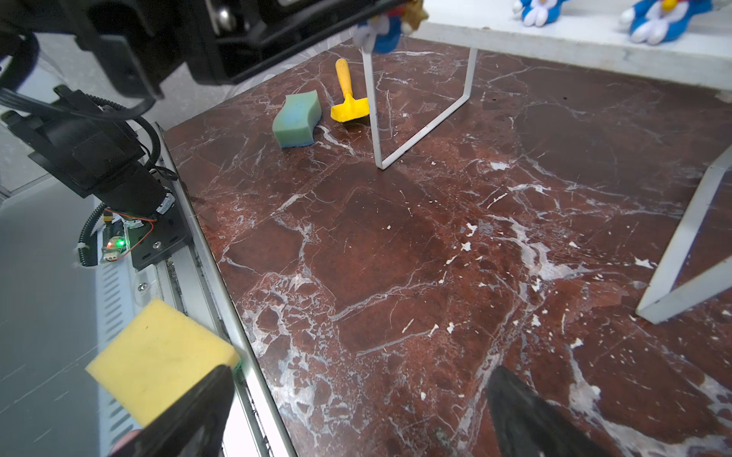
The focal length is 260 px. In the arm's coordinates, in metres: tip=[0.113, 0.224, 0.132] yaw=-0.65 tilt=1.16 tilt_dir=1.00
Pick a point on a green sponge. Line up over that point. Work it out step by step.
Green sponge: at (298, 116)
Spot straight below the gripper: (387, 417)
Error right in the image ≈ -0.105 m
Error up in the image ≈ 0.373 m
Image right, in the arm's axes = (cos(yaw), sin(yaw)) = (cos(-0.65), sin(-0.65)) = (0.796, -0.605)
Image up, in the arm's axes = (-sin(yaw), cos(yaw)) = (0.605, 0.796)
Move = error right × image right + error up × image up = -0.105 × (0.796, -0.605) + 0.373 × (0.605, 0.796) = (0.142, 0.360) m
Goal = tip + move = (0.113, 0.224) + (0.142, 0.360) = (0.255, 0.584) m
Length of the move = √(0.142² + 0.360²) = 0.387 m
Already lined up (within 0.02 m)? 0.387 ≥ 0.02, so no
